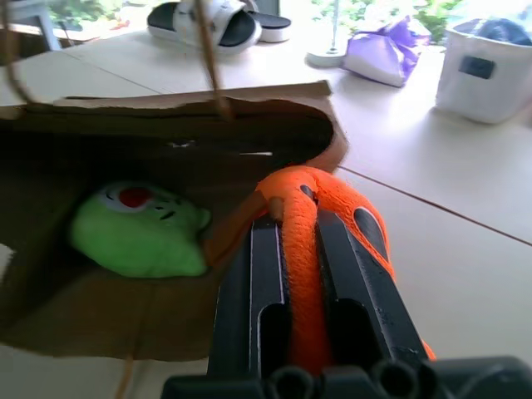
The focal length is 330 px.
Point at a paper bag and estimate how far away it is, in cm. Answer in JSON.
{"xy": [51, 315], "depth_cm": 19.0}
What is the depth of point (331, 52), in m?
0.526
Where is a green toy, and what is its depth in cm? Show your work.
Position in the image: (136, 229)
Edge pixels: (69, 224), (198, 235)
Size in pixels = √((198 − 69)² + (235 − 224)²) = 129 px
Real size ≈ 8.2 cm
Distance from the camera = focal length × real size / size in pixels = 330 × 8.2 / 129 = 21.0 cm
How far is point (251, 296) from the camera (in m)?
0.062
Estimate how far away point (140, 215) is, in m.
0.215
